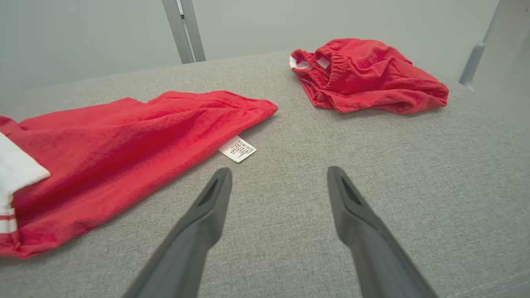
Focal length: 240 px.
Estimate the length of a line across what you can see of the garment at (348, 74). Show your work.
Real size: about 17.4 cm
Edges: (295, 73), (435, 78)
Size in pixels = sqrt((435 - 295)^2 + (78 - 73)^2) = 140 px
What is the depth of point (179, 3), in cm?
65.6
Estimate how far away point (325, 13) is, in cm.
73.2
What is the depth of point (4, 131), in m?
0.22
